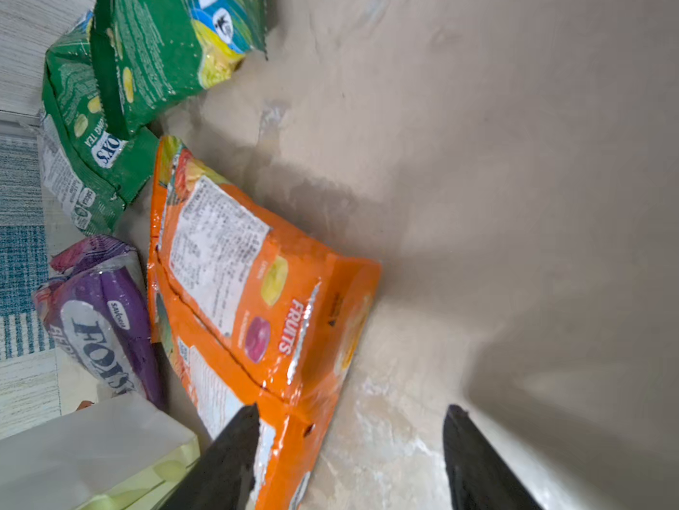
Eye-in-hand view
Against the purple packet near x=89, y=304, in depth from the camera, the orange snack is closer.
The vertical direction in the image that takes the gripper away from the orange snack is down.
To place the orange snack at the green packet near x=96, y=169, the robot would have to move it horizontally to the left in the image.
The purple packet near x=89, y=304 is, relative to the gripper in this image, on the left.
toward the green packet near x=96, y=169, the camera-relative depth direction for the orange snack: farther
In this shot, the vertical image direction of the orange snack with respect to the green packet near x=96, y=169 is down.
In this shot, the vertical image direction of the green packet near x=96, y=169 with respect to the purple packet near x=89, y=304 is up.
